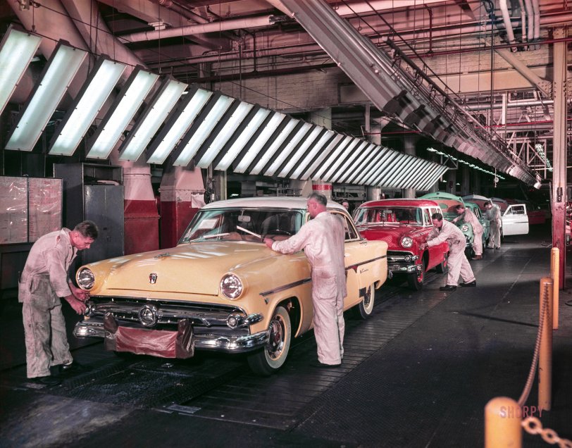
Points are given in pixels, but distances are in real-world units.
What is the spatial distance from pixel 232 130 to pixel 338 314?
380 inches

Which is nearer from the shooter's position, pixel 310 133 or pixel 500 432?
pixel 500 432

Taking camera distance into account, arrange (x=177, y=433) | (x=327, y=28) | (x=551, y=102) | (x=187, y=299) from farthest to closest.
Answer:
(x=551, y=102) → (x=327, y=28) → (x=187, y=299) → (x=177, y=433)

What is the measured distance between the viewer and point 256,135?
15.9 metres

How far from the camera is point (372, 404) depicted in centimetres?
485

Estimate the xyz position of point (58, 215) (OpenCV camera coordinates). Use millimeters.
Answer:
(-4304, -167, 10688)

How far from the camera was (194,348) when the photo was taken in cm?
516

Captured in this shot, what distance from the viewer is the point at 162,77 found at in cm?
1175

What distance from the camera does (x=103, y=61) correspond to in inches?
397

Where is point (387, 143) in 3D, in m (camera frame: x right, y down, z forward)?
(7.16, -5.71, 39.94)

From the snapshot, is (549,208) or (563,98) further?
(549,208)

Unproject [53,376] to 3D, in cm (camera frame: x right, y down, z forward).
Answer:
(-236, 154, 571)

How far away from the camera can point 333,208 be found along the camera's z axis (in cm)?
781

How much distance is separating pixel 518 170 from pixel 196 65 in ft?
64.8

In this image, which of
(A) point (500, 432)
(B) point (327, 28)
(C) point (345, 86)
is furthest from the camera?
(C) point (345, 86)

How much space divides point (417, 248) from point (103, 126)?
21.5ft

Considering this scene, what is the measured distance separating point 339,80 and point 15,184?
1077 centimetres

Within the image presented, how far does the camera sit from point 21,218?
9938 millimetres

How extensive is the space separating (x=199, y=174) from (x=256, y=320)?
36.0ft

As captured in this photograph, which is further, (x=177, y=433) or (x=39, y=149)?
(x=39, y=149)

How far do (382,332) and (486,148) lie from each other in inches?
474

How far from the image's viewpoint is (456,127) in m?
14.0

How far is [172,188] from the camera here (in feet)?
48.9
